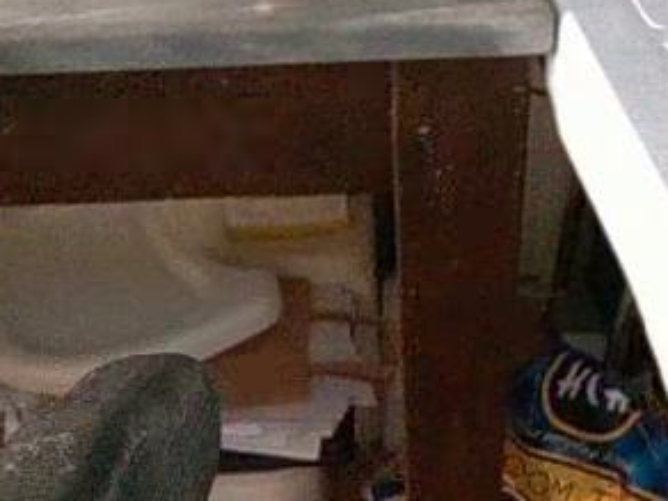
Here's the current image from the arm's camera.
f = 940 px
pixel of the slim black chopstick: Slim black chopstick not found
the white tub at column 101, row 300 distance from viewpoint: 0.938 meters
